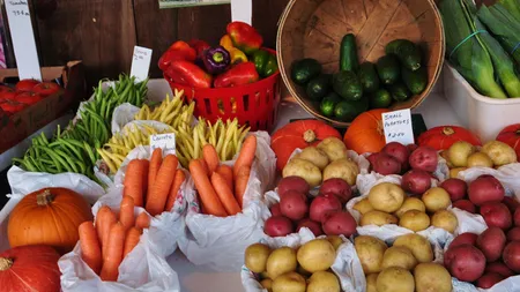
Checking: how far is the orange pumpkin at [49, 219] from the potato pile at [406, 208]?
approximately 0.7 m
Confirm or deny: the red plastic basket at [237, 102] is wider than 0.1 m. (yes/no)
yes
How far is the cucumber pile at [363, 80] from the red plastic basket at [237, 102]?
approximately 0.3 m
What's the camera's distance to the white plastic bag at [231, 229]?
approximately 1.5 m
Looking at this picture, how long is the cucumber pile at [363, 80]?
approximately 0.3 m
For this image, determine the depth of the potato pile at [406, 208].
approximately 1.5 m
